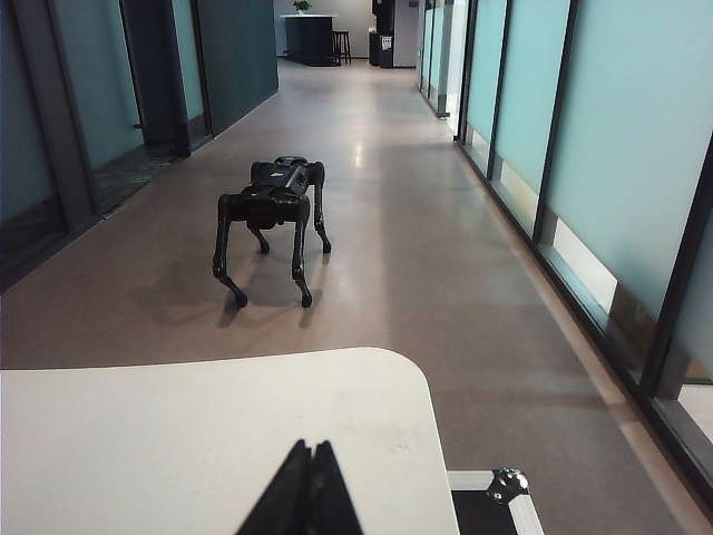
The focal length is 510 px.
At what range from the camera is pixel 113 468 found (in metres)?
0.313

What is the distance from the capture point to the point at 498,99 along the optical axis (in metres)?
3.225

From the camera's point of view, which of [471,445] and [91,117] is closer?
[471,445]

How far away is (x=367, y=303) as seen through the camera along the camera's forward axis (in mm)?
1971

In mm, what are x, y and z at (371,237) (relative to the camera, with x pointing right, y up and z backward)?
(44, 141, -2555)

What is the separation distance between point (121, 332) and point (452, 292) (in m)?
1.250

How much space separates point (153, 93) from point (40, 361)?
2.773 metres

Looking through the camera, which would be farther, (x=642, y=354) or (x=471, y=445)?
(x=642, y=354)

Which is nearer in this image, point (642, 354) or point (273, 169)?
point (642, 354)

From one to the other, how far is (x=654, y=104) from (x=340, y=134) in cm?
334.8

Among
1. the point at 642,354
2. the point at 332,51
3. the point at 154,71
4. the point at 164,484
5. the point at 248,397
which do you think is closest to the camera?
the point at 164,484

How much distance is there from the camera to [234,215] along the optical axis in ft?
5.969

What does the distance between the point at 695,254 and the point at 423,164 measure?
260.4 cm

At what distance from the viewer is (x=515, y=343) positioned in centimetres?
173.3

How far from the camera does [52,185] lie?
8.375 feet

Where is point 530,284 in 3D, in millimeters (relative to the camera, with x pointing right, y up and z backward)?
(701, -79, -2117)

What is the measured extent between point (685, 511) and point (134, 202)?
3.007m

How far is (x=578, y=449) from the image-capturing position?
1.314m

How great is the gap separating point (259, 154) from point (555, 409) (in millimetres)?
3207

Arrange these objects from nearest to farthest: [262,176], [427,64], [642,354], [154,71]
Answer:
1. [642,354]
2. [262,176]
3. [154,71]
4. [427,64]

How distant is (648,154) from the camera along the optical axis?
1531mm

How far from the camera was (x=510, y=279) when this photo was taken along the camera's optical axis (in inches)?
84.98

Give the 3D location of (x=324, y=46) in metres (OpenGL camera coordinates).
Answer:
(-0.555, 3.192, -7.393)
